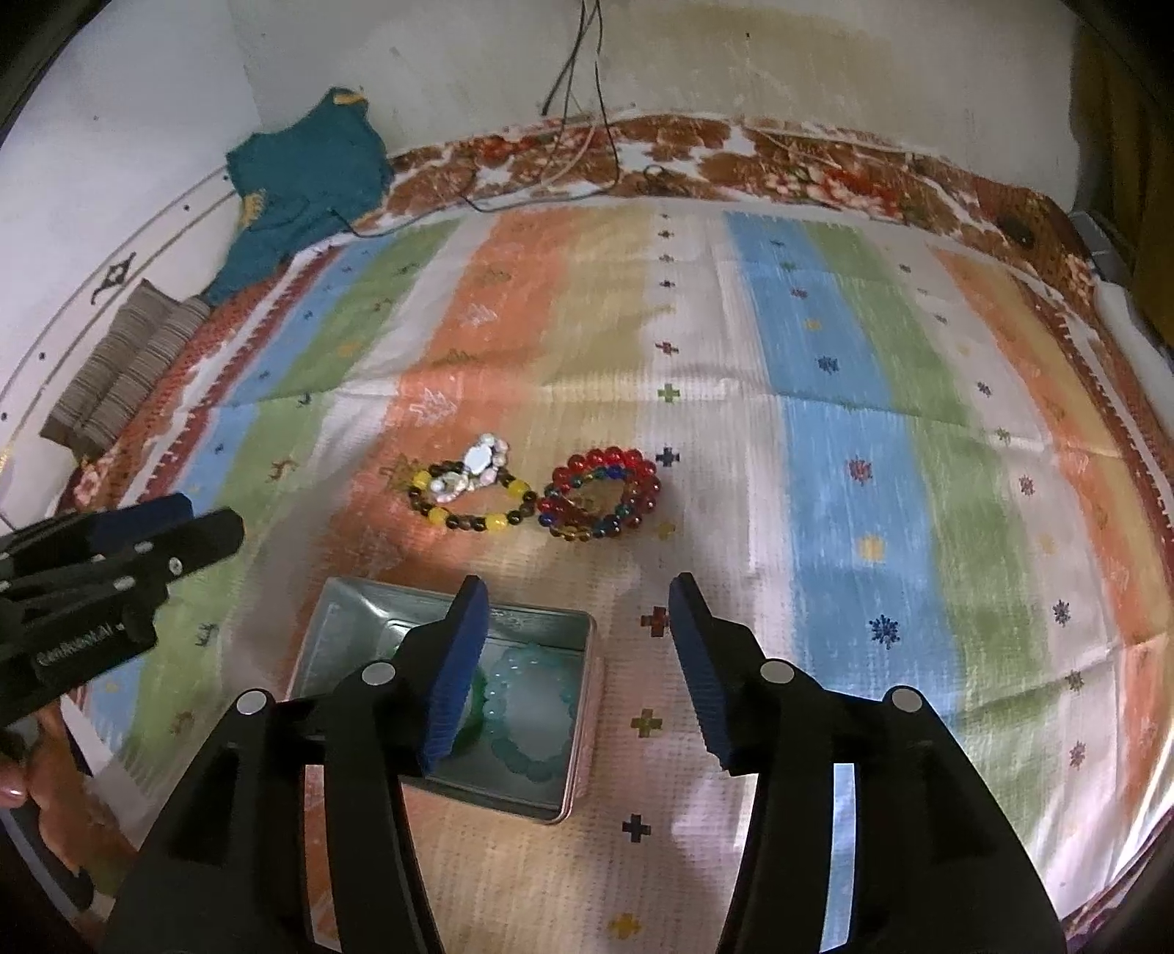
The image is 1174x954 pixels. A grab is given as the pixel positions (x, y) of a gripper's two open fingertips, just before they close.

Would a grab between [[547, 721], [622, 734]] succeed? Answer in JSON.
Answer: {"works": true}

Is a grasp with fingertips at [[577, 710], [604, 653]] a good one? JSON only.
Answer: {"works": false, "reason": "too_narrow"}

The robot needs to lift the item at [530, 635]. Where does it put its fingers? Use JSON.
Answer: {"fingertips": [[557, 718], [615, 724]]}

